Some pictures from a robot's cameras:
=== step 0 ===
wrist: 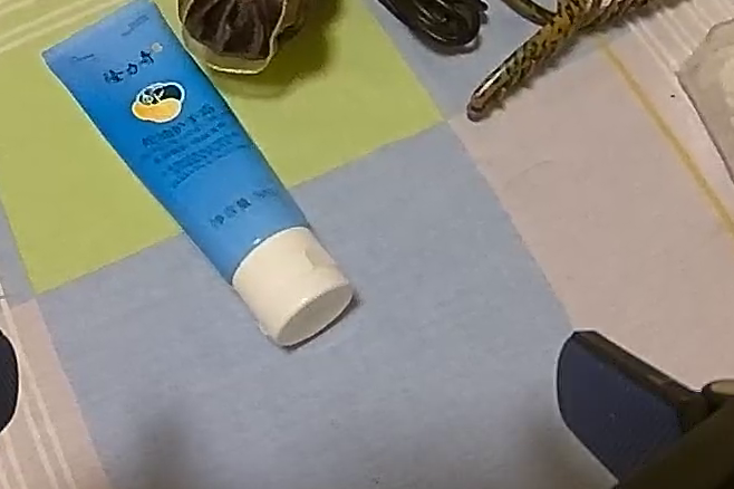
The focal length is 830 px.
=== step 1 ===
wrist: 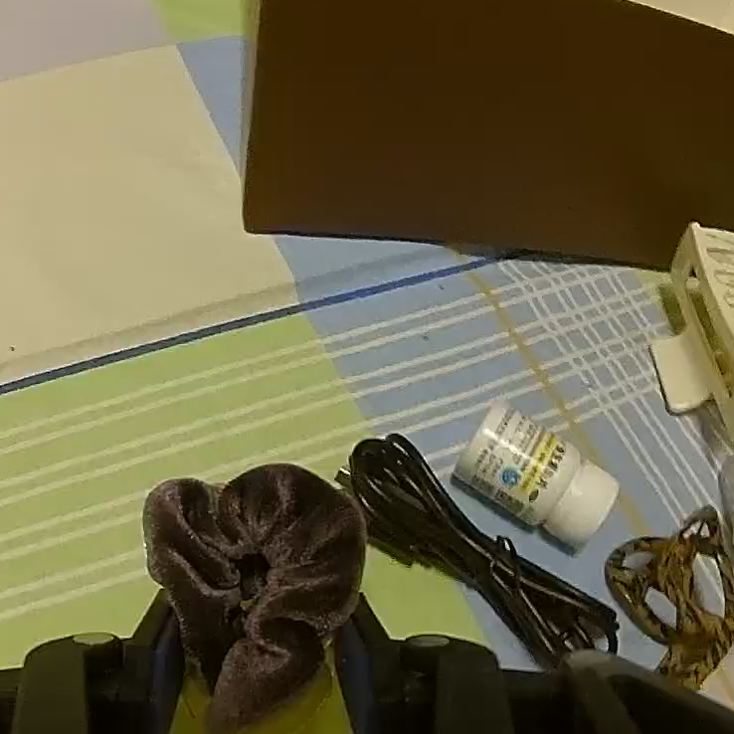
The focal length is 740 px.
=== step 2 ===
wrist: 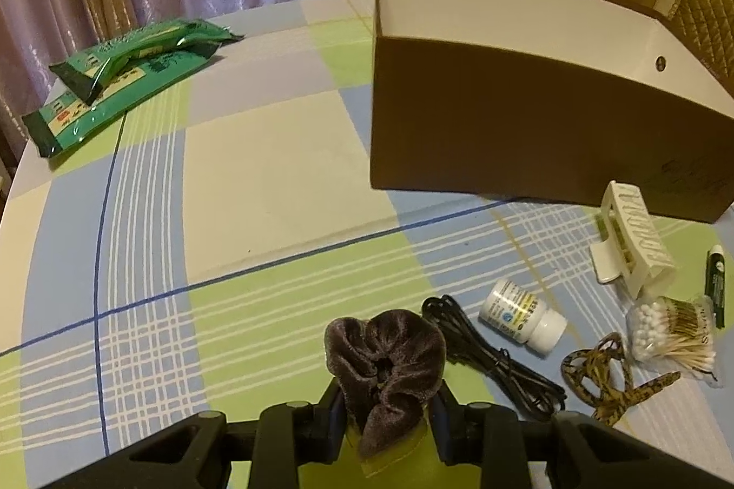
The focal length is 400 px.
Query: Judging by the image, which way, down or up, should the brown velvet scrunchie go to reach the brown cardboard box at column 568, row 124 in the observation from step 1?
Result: Up.
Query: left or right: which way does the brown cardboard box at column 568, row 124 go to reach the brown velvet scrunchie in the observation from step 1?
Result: Left.
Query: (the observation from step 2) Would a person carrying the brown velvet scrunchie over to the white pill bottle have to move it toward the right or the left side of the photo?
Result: Right.
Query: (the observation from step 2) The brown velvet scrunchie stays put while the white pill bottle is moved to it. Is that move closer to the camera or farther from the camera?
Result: Closer.
